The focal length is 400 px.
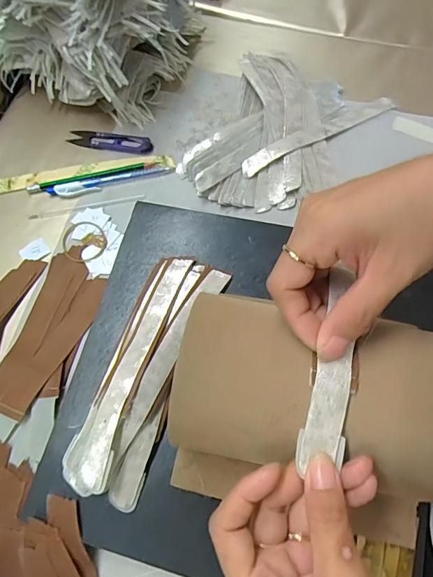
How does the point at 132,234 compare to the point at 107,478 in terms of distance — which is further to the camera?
the point at 132,234

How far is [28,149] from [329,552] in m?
0.481

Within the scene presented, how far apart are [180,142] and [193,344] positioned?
29.7 centimetres

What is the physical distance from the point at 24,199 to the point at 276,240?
10.95 inches

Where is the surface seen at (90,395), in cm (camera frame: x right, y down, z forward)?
(-10.8, 9.1, 34.3)

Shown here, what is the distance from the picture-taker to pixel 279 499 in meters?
0.217

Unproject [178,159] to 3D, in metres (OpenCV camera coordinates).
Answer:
(-0.042, -0.143, 0.443)

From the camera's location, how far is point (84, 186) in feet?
1.426

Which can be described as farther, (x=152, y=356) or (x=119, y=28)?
(x=119, y=28)

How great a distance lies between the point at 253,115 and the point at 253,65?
0.072 meters

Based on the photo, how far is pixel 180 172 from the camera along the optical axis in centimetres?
43.9

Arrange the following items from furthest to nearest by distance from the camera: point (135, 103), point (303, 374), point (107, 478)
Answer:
point (135, 103), point (107, 478), point (303, 374)

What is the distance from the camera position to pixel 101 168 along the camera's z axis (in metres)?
0.441

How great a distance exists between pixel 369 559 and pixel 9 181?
489mm

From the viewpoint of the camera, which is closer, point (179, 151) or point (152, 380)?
point (152, 380)

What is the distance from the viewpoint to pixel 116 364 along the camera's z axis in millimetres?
337

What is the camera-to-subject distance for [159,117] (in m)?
0.468

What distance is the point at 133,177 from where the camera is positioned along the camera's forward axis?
437mm

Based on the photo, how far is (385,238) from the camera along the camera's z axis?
19.1cm

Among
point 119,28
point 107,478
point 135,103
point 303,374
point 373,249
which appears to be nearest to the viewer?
point 373,249

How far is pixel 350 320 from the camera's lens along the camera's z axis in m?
0.202

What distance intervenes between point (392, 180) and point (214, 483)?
0.248m

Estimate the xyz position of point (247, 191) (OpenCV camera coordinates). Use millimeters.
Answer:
(33, -102, 423)
